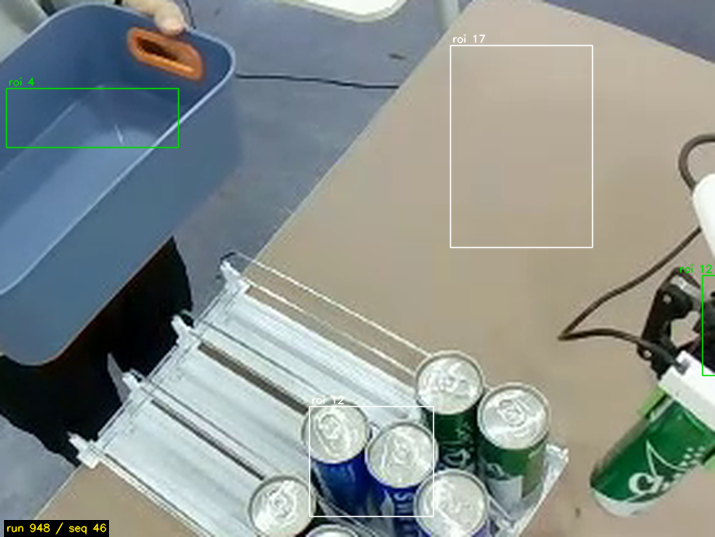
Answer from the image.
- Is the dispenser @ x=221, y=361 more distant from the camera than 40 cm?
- Yes
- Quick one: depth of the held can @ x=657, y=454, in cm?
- That's 55.7 cm.
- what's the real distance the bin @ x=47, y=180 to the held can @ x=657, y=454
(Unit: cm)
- Looks like 53.3 cm.
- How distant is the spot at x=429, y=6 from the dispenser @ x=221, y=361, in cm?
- That's roughly 193.8 cm.
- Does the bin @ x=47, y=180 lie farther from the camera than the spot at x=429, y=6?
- No
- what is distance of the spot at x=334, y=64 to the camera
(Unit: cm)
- It's 243.8 cm away.
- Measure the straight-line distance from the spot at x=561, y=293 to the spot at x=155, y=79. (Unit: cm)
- Looks like 42.3 cm.
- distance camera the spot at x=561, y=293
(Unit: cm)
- It's about 83.5 cm away.
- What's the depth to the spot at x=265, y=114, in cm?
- I'd estimate 237.0 cm.
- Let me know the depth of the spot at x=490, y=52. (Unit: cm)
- Close to 104.3 cm.
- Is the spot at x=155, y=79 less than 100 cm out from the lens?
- Yes
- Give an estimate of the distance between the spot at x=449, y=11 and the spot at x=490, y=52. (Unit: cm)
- Roughly 43.1 cm.
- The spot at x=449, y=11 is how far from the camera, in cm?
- It's 143.9 cm away.
